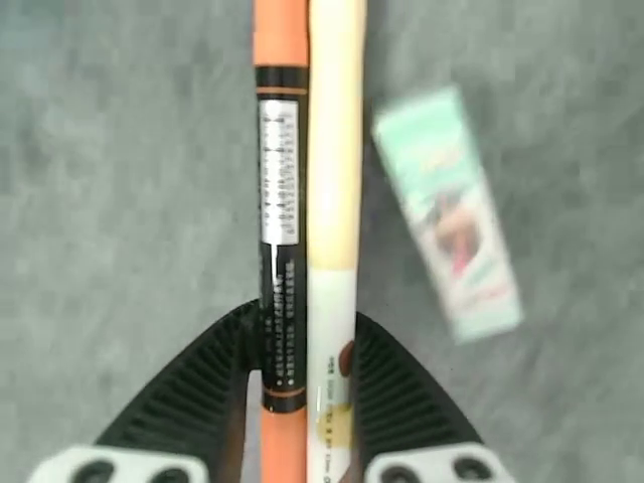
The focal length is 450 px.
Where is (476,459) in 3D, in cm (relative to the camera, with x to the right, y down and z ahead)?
(2.4, 3.6, 7.6)

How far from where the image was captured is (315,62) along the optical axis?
0.087m

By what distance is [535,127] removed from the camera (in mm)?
102

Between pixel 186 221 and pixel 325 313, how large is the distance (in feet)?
0.142

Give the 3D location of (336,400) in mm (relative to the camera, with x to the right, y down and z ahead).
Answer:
(1, 38, 108)

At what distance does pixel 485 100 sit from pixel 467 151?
0.056 feet

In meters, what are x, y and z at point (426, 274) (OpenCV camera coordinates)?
(0.025, 0.008, 0.120)

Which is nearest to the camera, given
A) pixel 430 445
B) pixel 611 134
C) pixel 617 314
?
pixel 430 445

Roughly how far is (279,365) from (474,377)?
0.209 feet

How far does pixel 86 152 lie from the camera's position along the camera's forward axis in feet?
0.352

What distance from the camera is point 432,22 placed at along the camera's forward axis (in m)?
0.093

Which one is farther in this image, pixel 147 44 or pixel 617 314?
pixel 617 314

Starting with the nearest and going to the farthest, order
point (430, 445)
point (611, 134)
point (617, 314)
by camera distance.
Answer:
point (430, 445) < point (611, 134) < point (617, 314)

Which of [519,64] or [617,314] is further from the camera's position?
[617,314]

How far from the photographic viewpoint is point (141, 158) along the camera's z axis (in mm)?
108

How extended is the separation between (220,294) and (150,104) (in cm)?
5.2

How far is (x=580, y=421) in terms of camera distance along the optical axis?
14.3 cm

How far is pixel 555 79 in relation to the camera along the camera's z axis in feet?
0.318

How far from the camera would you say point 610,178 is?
4.19 inches

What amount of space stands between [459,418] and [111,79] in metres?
0.101

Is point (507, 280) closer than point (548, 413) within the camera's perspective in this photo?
Yes

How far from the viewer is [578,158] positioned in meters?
0.105
